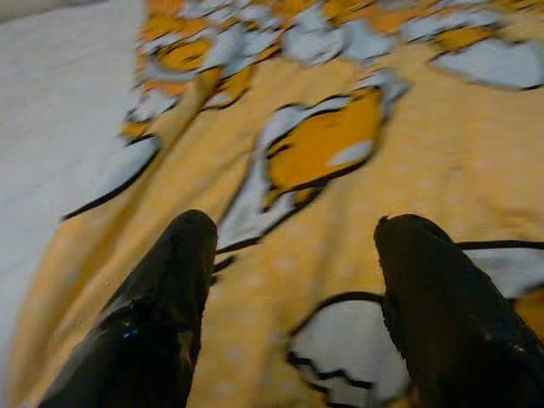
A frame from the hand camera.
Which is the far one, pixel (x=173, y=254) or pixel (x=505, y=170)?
Pixel (x=505, y=170)
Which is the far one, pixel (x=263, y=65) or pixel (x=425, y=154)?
Pixel (x=263, y=65)
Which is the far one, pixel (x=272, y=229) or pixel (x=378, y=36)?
Pixel (x=378, y=36)
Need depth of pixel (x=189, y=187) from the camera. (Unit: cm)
29.2 centimetres
